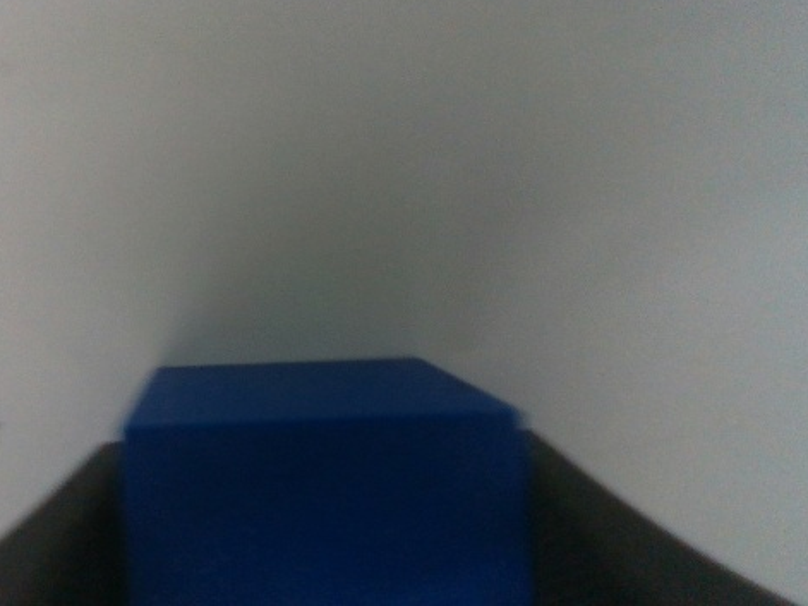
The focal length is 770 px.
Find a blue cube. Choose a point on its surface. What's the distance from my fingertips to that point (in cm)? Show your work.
Where the fingertips would meet: at (324, 487), depth ≈ 11.9 cm
Blue cube: at (328, 476), depth ≈ 9.7 cm
Forward = object depth − fingertip depth = 9.7 − 11.9 = -2.2 cm
Right of the fingertips ≈ 0.0 cm
Down from the fingertips ≈ -0.7 cm
Distance = √(forward² + right² + down²) = √((-2.2)² + 0.0² + (-0.7)²) = 2.3 cm
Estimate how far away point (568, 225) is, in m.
0.149
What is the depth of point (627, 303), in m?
0.150
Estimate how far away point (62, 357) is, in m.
0.144
